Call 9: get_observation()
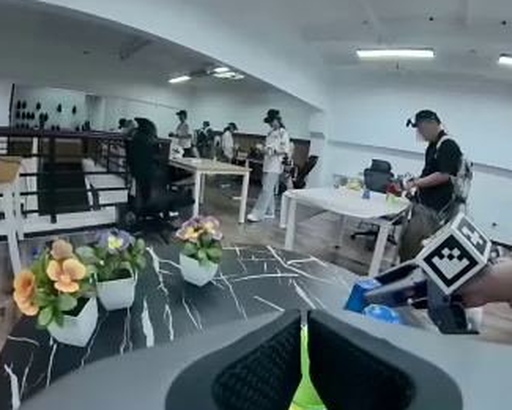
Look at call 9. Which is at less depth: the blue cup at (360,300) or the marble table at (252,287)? blue cup
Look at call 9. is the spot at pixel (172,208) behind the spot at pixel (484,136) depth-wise No.
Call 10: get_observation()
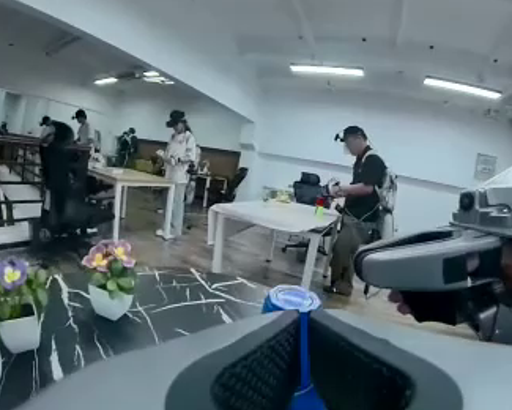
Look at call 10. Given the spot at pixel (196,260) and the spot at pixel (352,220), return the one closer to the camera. spot at pixel (352,220)
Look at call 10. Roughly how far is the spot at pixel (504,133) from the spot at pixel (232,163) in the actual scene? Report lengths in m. 5.75
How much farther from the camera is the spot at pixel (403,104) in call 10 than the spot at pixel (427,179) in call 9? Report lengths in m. 2.24
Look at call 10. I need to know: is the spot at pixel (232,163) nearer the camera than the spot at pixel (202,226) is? No.
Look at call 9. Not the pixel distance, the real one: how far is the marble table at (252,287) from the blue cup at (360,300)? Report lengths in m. 0.27
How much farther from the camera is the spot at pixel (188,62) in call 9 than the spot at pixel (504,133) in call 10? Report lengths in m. 1.79
